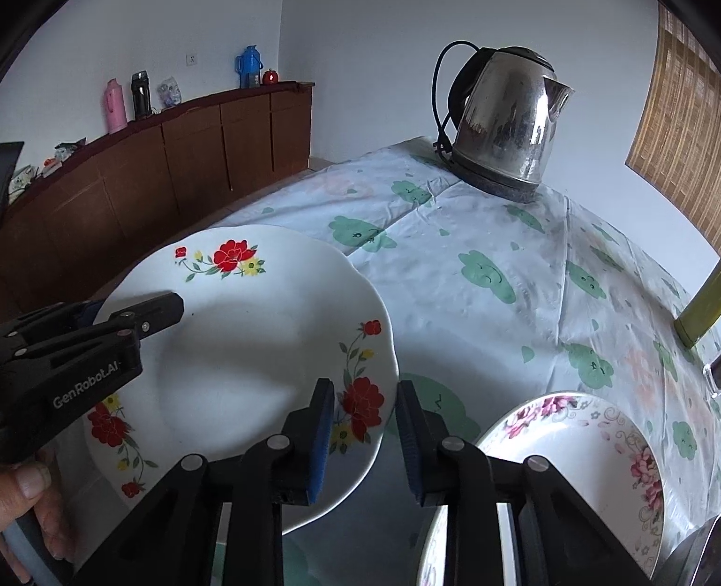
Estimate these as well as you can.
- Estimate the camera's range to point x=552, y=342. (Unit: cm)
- 19.0 centimetres.
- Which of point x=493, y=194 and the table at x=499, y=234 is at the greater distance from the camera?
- Point x=493, y=194.
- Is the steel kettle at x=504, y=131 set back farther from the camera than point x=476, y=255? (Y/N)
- Y.
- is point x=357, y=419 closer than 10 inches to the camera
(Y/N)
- Y.
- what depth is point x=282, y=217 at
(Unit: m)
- 0.264 metres.
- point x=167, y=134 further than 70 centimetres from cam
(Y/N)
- Y.
